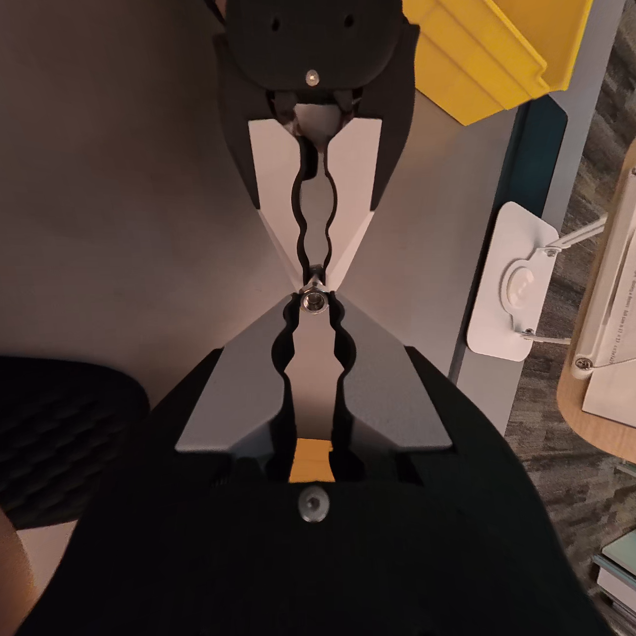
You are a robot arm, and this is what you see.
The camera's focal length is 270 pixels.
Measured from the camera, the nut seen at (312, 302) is 15 centimetres away.
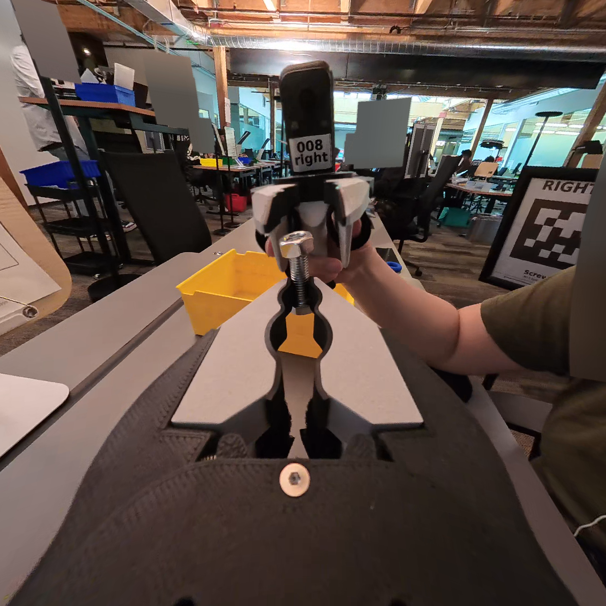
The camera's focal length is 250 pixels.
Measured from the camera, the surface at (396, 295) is 35 centimetres away.
